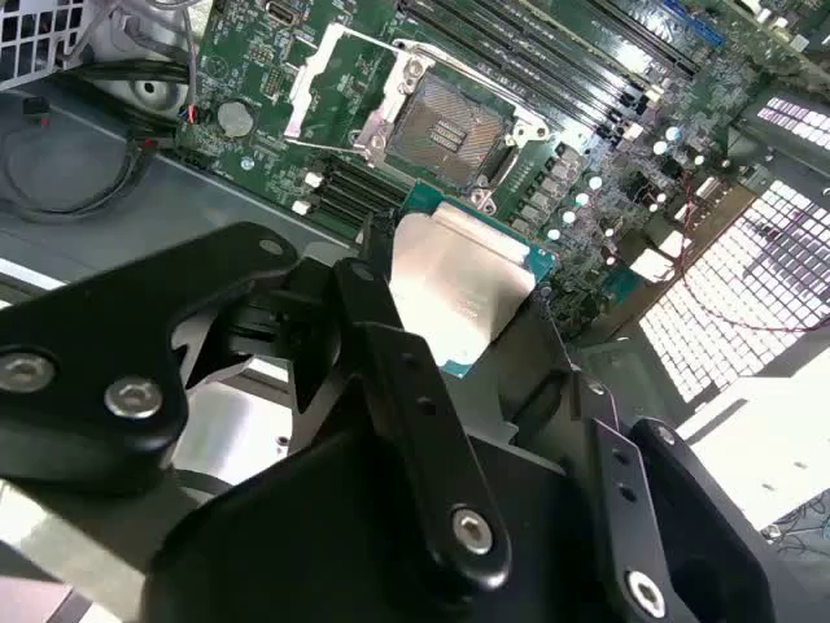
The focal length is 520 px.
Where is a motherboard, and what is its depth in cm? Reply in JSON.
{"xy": [568, 122], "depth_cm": 29.9}
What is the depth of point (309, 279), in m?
0.114
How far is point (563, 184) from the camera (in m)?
0.320
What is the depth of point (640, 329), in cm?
33.1
